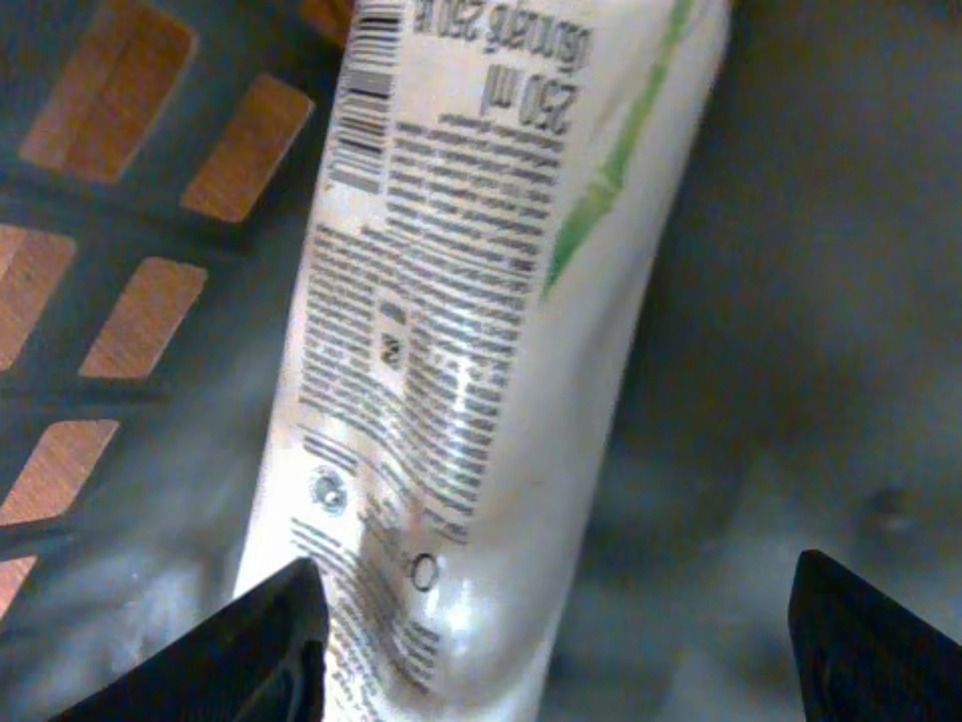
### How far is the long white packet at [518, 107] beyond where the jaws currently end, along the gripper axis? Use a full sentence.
For the fingertips to be even with the long white packet at [518, 107], the arm must advance 7mm.

